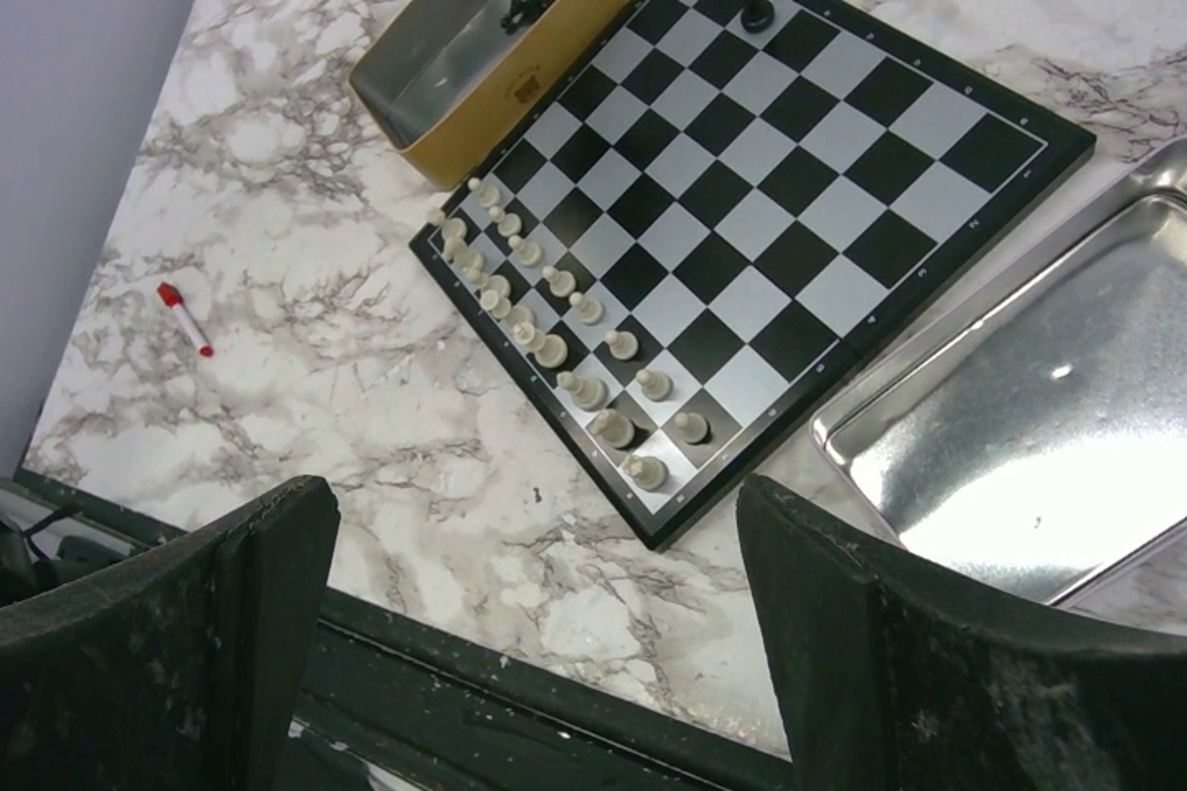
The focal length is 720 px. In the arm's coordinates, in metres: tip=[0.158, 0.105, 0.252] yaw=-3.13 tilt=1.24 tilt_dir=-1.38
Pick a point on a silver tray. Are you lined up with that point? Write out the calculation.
Silver tray: at (1036, 440)
Where the gripper would land if it went straight down: (774, 577)
Error right in the picture ≈ 0.120 m
Error up in the picture ≈ 0.053 m
Picture right, in the arm's axes = (cos(yaw), sin(yaw)) = (cos(-3.13), sin(-3.13)) = (-1.000, -0.012)
Picture up, in the arm's axes = (-sin(yaw), cos(yaw)) = (0.012, -1.000)
Move = error right × picture right + error up × picture up = 0.120 × (-1.000, -0.012) + 0.053 × (0.012, -1.000) = (-0.119, -0.054) m
New position = tip + move = (0.158, 0.105) + (-0.119, -0.054) = (0.039, 0.051) m
Length of the move = √((-0.119)² + (-0.054)²) = 0.131 m
Lined up (within 0.02 m)? 0.131 ≥ 0.02, so no
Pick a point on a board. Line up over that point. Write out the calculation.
Board: at (765, 180)
Where the gripper would land if it went straight down: (774, 577)
Error right in the picture ≈ 0.020 m
Error up in the picture ≈ 0.209 m
Picture right, in the arm's axes = (cos(yaw), sin(yaw)) = (cos(-3.13), sin(-3.13)) = (-1.000, -0.012)
Picture up, in the arm's axes = (-sin(yaw), cos(yaw)) = (0.012, -1.000)
Move = error right × picture right + error up × picture up = 0.020 × (-1.000, -0.012) + 0.209 × (0.012, -1.000) = (-0.017, -0.209) m
New position = tip + move = (0.158, 0.105) + (-0.017, -0.209) = (0.141, -0.104) m
Length of the move = √((-0.017)² + (-0.209)²) = 0.210 m
Lined up before moving (within 0.02 m)? 0.210 ≥ 0.02, so no
